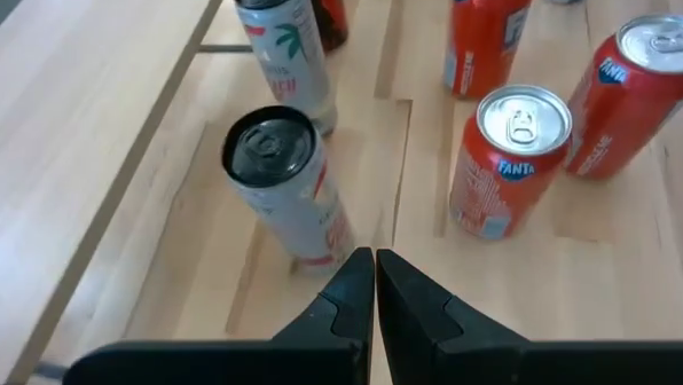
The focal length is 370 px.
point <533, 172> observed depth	22.2 centimeters
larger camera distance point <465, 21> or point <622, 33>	point <465, 21>
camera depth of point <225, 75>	46.9 centimeters
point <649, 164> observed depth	32.7 centimeters
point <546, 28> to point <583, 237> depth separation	12.0 centimeters
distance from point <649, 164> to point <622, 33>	14.2 centimeters
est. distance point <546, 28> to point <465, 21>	17.1 centimeters
